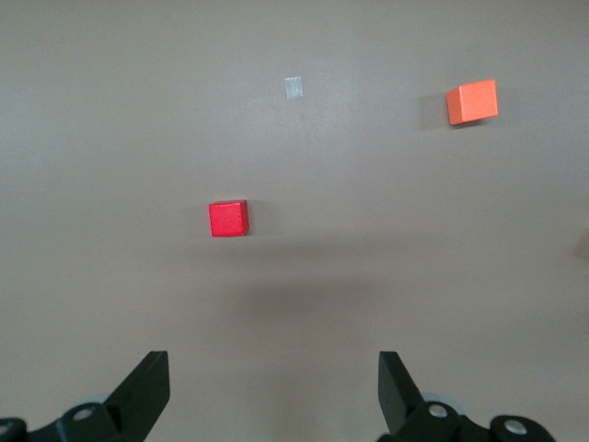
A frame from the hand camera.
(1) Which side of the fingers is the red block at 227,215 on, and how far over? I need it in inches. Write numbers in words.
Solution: Left four inches
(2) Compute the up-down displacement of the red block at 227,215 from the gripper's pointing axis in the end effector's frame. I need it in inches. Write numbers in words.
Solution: Up two inches
